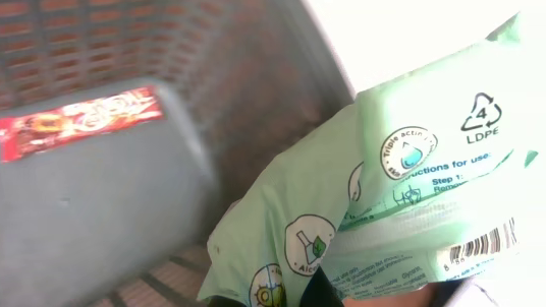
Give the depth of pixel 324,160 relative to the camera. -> Roughly 7.4 centimetres from the viewpoint.
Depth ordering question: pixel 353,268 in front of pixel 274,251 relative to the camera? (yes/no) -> no
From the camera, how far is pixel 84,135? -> The depth is 38.5 centimetres.
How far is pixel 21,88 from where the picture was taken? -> Close to 33.4 centimetres.
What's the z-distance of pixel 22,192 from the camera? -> 34.8 centimetres.
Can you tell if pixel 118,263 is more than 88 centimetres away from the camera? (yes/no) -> no
